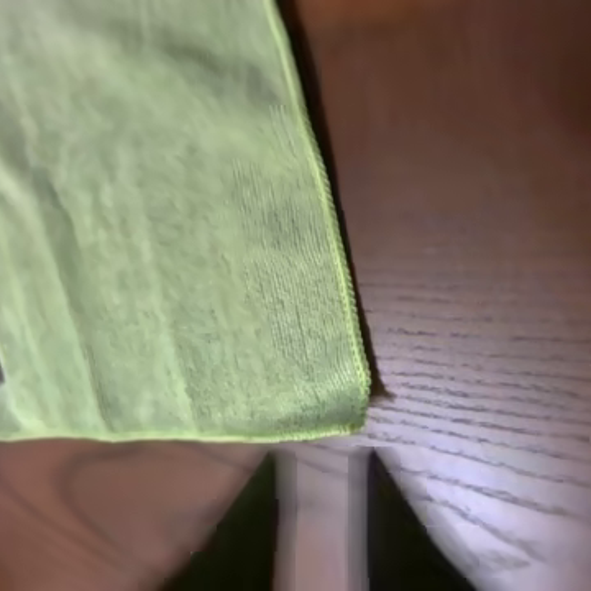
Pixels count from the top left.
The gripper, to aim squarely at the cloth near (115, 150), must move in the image up.
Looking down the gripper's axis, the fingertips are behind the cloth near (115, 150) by 178 mm.
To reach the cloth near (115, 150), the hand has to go left.
